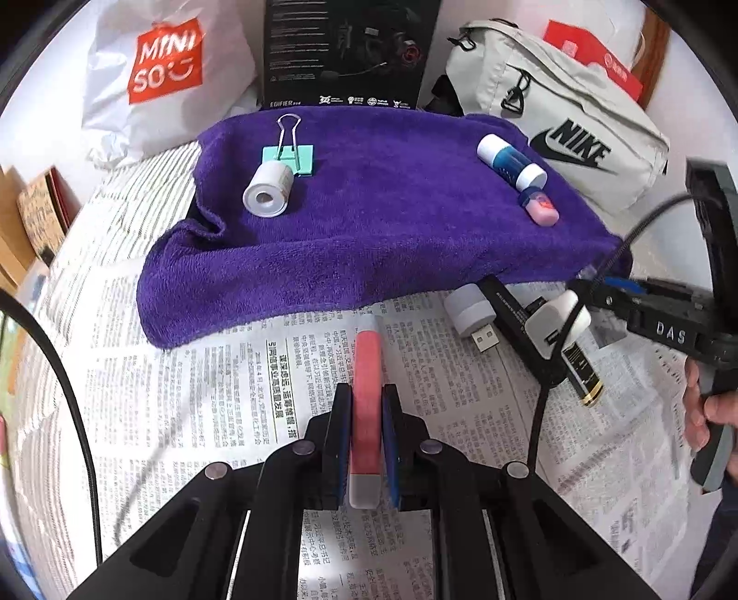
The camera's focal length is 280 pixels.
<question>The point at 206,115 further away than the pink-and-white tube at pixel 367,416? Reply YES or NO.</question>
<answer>YES</answer>
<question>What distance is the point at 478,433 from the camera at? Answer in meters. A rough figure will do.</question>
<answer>0.12 meters</answer>
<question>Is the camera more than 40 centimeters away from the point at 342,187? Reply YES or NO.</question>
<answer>NO</answer>
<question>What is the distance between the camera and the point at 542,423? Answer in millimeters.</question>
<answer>127 millimeters</answer>
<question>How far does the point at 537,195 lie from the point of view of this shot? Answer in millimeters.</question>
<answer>203 millimeters</answer>
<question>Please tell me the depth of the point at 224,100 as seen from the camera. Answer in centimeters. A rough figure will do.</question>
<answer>22 centimeters</answer>
